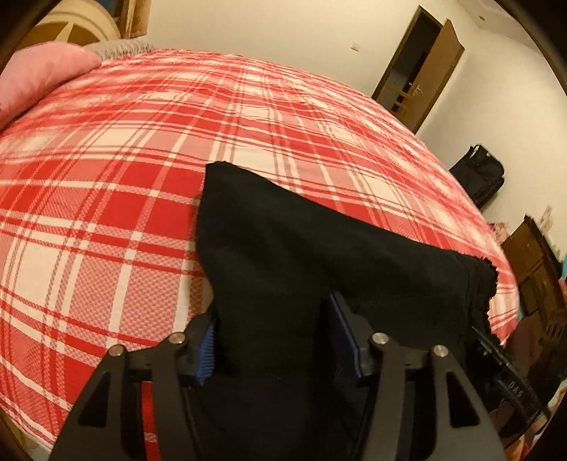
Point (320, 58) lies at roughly 1.54 meters from the camera.
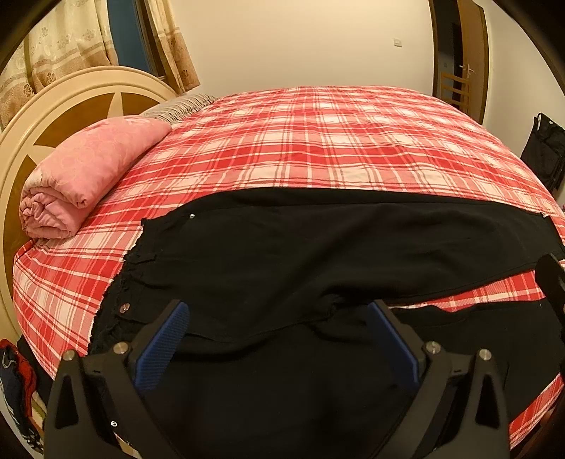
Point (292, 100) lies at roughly 0.78 meters from the camera.
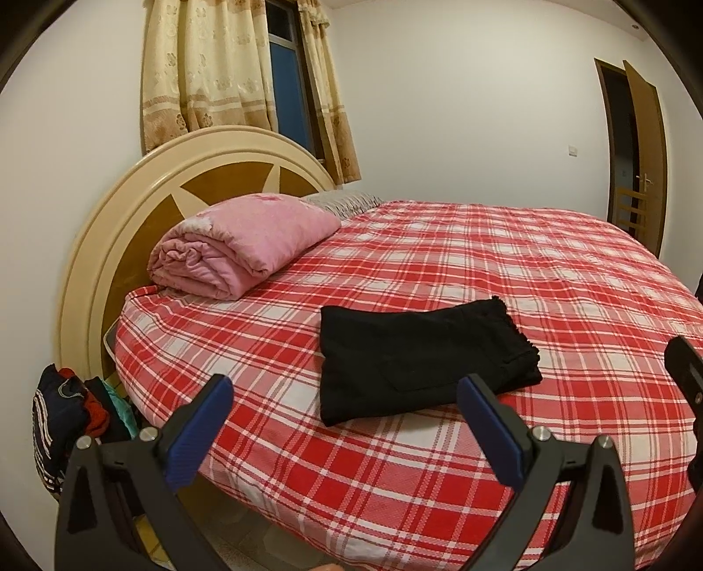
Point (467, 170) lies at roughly 1.85 meters from the camera.
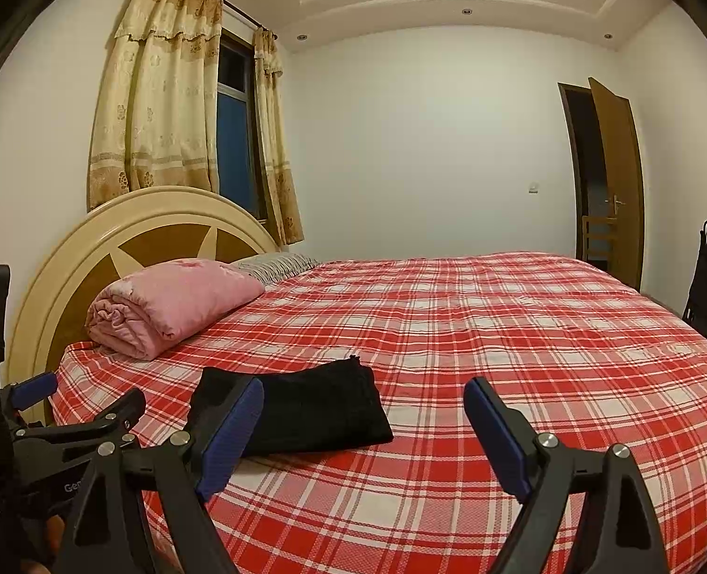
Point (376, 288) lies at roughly 1.06 meters from the camera.
